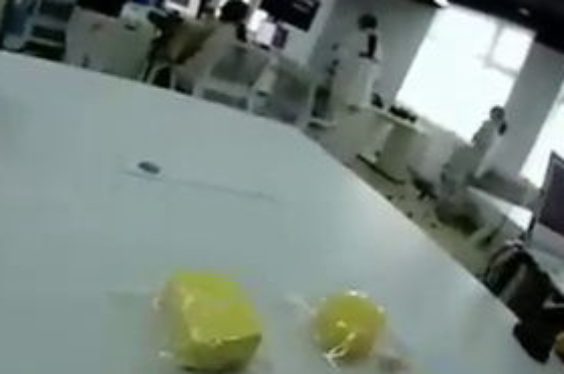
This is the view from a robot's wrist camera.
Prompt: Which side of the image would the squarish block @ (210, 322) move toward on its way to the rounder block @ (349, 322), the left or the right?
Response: Right

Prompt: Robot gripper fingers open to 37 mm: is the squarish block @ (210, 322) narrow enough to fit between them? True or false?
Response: False

